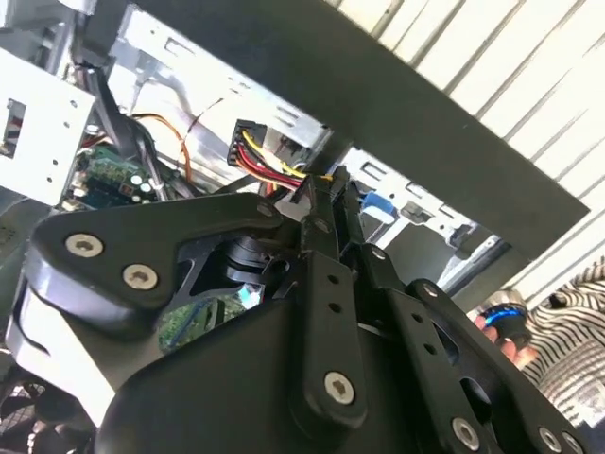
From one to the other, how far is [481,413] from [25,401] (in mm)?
414

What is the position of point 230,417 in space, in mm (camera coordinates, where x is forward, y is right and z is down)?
(57, -11, 29)

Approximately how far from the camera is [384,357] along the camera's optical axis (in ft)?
0.278

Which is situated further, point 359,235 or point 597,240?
point 597,240

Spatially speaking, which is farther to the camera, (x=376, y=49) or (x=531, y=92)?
(x=531, y=92)

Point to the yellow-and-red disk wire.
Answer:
[273,167]

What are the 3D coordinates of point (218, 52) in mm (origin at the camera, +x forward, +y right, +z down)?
(133, -29, -61)

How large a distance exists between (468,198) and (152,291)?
0.148 meters

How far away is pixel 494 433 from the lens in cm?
8.5

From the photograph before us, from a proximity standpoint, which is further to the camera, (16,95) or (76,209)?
(76,209)

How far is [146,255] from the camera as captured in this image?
0.075 meters

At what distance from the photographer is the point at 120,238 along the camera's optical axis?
7.5 cm

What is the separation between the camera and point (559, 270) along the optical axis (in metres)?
0.445

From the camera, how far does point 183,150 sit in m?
0.306

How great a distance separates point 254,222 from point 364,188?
0.095 meters

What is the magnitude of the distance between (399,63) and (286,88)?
0.042 metres

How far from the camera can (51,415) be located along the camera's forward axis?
34.3 centimetres

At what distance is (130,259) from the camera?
2.84 inches
